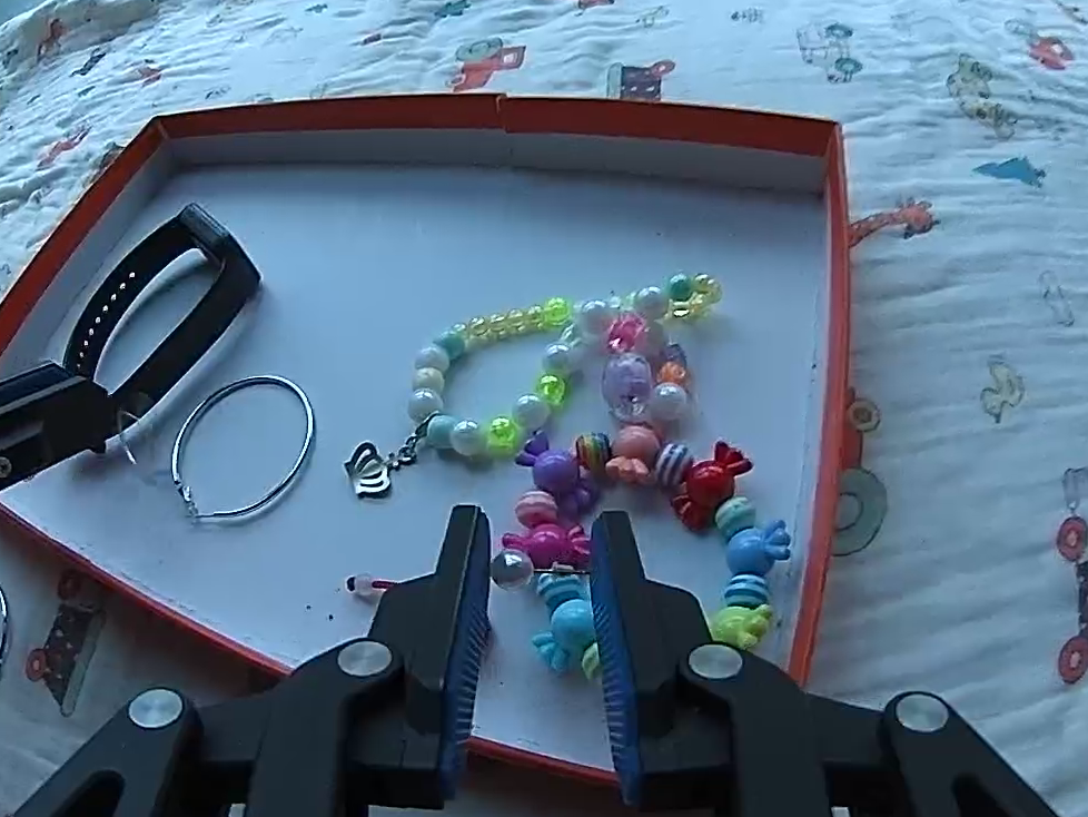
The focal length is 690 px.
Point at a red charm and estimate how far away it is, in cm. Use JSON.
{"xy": [706, 484], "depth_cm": 15.3}
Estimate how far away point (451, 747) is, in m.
0.067
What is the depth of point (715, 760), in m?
0.061
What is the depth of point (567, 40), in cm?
29.8
